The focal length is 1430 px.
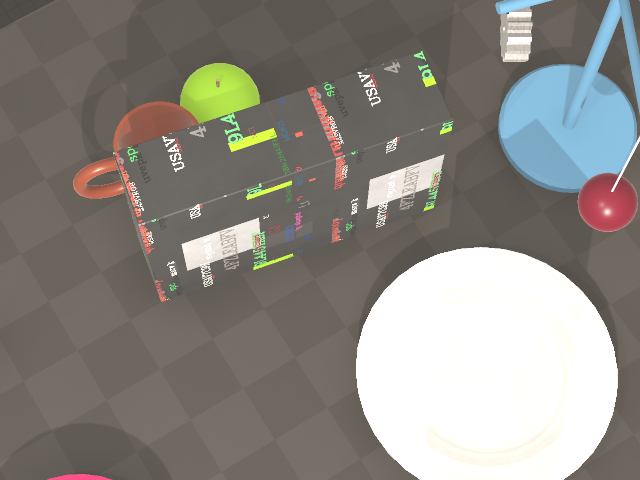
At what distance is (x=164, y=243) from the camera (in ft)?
3.216

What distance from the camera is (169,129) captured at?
1098mm

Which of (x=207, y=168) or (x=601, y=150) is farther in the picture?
(x=601, y=150)

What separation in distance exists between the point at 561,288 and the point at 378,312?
140 mm

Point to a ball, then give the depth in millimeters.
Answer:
[607, 202], 974 millimeters

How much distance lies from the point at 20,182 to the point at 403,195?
0.302 meters

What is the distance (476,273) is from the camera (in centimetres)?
108.3

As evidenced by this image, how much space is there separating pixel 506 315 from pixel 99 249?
31.6 cm

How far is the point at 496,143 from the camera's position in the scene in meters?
1.136

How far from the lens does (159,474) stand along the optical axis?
103.8cm

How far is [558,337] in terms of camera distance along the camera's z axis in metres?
1.071

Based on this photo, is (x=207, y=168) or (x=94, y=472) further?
(x=94, y=472)

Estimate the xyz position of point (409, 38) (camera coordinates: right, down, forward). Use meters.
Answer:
(0.073, -0.165, 1.168)

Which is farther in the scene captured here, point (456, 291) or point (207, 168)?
point (456, 291)

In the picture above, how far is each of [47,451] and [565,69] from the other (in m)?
0.502

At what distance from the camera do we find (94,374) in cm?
106.4

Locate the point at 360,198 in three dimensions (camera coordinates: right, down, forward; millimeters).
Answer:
(29, -30, 1038)

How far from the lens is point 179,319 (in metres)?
1.080

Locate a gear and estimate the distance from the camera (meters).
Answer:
(516, 35), 0.912 meters
